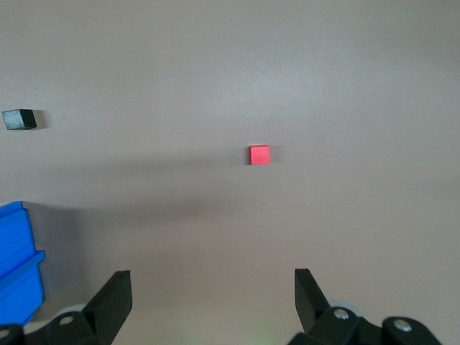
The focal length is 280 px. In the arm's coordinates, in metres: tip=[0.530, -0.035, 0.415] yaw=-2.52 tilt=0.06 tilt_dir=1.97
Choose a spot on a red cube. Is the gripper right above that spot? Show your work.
Red cube: pixel (259, 154)
Going straight down, the gripper lands at: (227, 166)
Error right in the image: about 0.063 m
Error up in the image: about 0.028 m
Image right, in the arm's axes = (cos(yaw), sin(yaw)) = (cos(-2.52), sin(-2.52)) = (-0.813, -0.582)
Image up, in the arm's axes = (-sin(yaw), cos(yaw)) = (0.582, -0.813)
Move = error right * image right + error up * image up = 0.063 * (-0.813, -0.582) + 0.028 * (0.582, -0.813) = (-0.035, -0.059) m
Target = tip + move = (0.530, -0.035) + (-0.035, -0.059) = (0.495, -0.094) m
Distance to move = sqrt((-0.035)^2 + (-0.059)^2) = 0.069 m
Lined up (within 0.02 m)? 0.069 >= 0.02, so no
